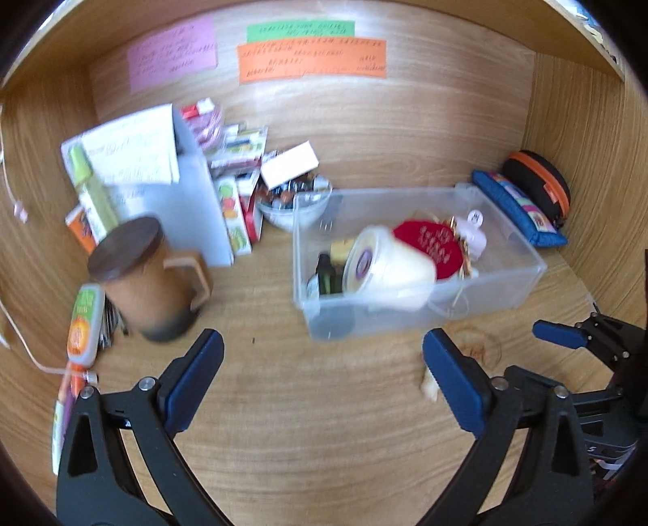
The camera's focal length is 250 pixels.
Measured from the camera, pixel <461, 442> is six inches away.
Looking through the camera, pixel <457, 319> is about nine inches away.
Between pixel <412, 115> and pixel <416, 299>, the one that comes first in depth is pixel <416, 299>.
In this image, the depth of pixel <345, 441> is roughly six inches.
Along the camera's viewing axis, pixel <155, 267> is seven inches out.
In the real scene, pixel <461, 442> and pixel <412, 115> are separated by seventeen inches, point to point.
